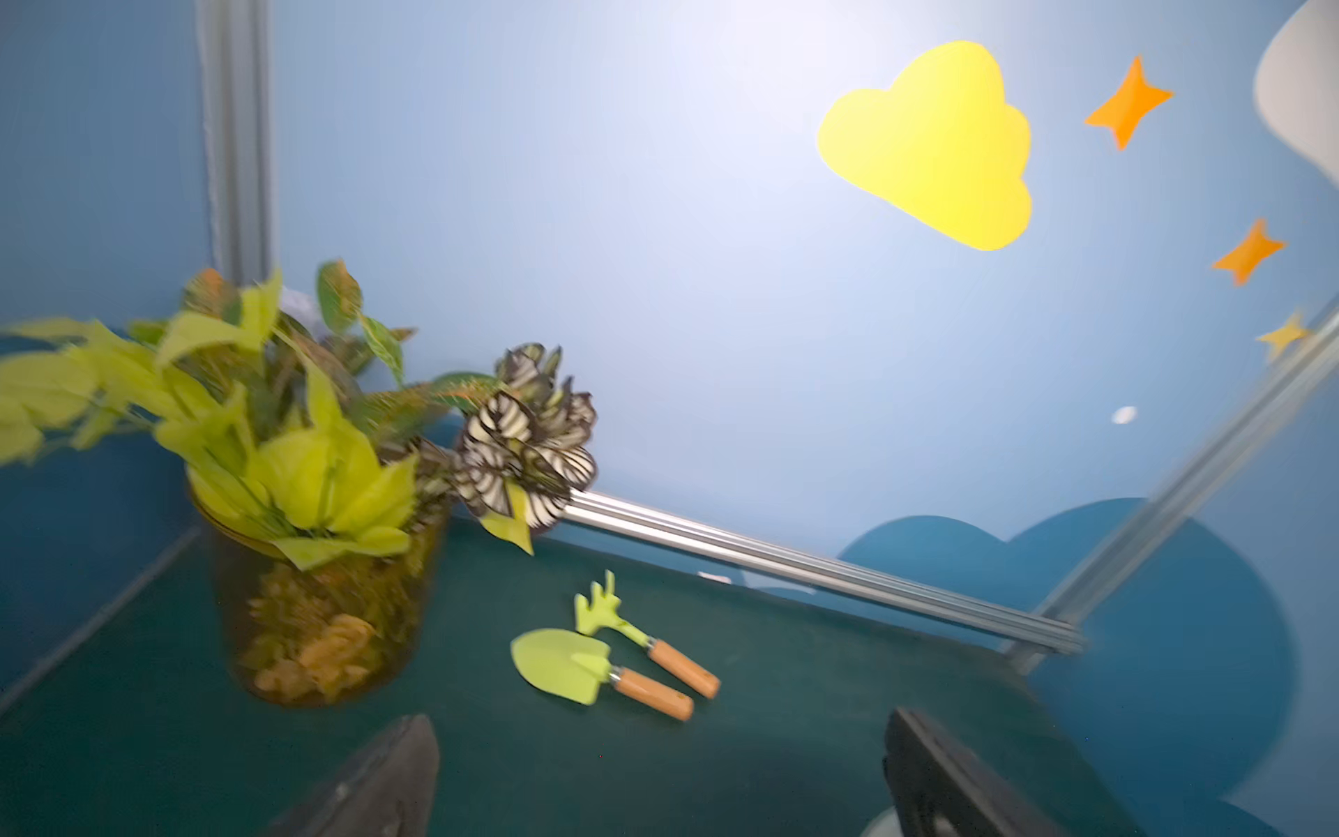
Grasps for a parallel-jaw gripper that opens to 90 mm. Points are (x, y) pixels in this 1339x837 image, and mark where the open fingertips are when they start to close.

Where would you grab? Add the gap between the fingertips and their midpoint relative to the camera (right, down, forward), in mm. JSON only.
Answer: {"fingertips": [[630, 611], [630, 661]], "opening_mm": 57, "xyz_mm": [-35, 196, 491]}

